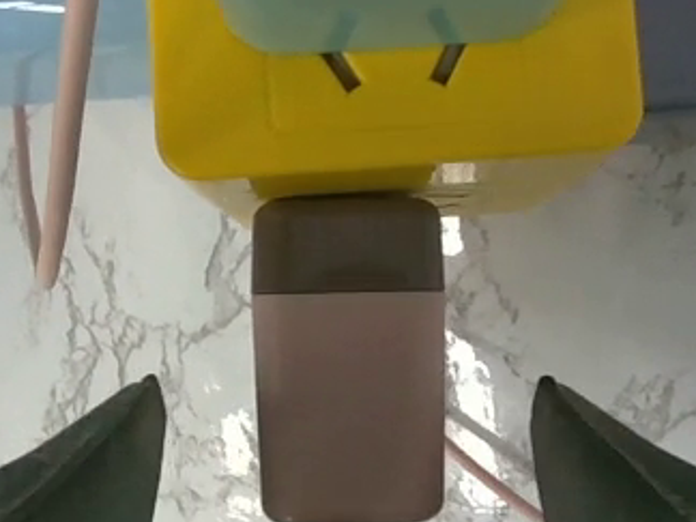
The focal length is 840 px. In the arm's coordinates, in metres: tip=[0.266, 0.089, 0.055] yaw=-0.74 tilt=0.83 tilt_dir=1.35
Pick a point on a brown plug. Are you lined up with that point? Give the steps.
Brown plug: at (344, 359)
Spot straight below the gripper: (443, 348)
Offset right in the image ≈ 0.016 m (measured parallel to the ground, though from here the point appears left of the landing spot)
Offset up in the image ≈ 0.016 m
Image right, in the arm's axes = (cos(yaw), sin(yaw)) = (cos(-0.74), sin(-0.74)) = (0.738, -0.674)
Image up, in the arm's axes = (-sin(yaw), cos(yaw)) = (0.674, 0.738)
Move = offset right × image right + offset up × image up = 0.016 × (0.738, -0.674) + 0.016 × (0.674, 0.738) = (0.023, 0.001) m
New position = tip + move = (0.266, 0.089) + (0.023, 0.001) = (0.289, 0.090) m
Length of the move = √(0.023² + 0.001²) = 0.023 m
Lined up (within 0.02 m)? 0.023 ≥ 0.02, so no
